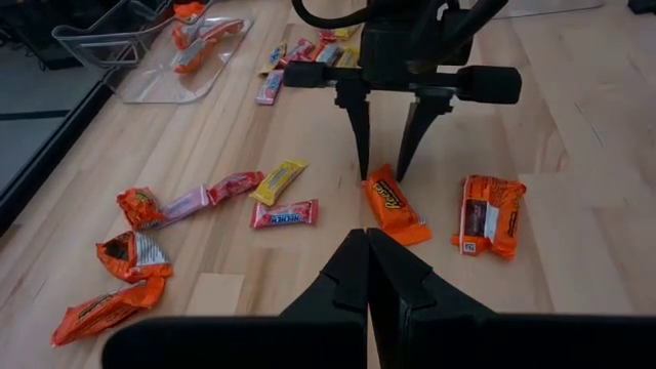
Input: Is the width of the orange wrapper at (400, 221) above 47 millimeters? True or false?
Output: False
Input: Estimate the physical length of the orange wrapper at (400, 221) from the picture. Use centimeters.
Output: Around 7.1 centimeters, longest side.
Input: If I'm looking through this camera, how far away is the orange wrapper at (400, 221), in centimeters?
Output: It's roughly 27.2 centimeters from the lens.
